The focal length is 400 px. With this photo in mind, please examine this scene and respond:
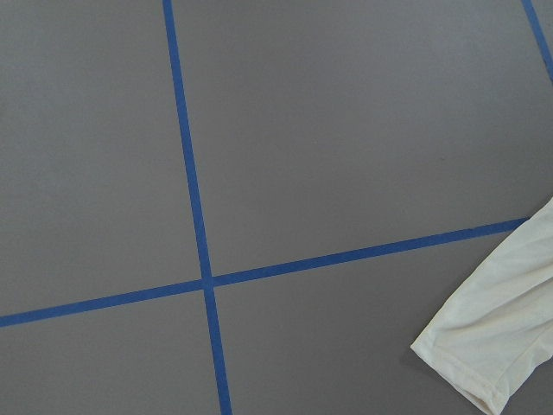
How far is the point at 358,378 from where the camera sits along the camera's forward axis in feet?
1.218

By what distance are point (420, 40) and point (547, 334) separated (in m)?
0.323

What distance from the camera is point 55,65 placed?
1.448ft

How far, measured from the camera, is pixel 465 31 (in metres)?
0.442

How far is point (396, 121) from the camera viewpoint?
1.384 feet

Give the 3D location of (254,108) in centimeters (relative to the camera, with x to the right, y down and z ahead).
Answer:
(-2.4, -10.8, 42.7)

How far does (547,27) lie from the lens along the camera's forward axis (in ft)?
1.449

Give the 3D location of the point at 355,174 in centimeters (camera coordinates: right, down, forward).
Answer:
(8.0, -3.6, 41.1)

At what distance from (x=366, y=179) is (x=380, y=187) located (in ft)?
0.052

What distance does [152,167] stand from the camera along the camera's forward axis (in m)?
0.416

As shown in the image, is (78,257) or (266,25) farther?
(266,25)

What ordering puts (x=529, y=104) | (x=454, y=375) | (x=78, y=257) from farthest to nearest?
(x=529, y=104)
(x=78, y=257)
(x=454, y=375)

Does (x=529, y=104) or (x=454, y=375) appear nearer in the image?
(x=454, y=375)

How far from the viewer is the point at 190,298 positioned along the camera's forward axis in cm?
38.8

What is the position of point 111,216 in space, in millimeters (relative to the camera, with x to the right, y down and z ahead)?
(-167, 7, 406)

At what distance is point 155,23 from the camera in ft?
1.476

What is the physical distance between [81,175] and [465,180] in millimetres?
393

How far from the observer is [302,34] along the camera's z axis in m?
0.444

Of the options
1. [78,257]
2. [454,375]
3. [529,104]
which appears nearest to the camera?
[454,375]

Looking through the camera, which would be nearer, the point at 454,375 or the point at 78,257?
the point at 454,375

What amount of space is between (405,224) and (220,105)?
0.228 m

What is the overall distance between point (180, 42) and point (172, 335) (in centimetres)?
31.1

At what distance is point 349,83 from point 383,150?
0.082 m
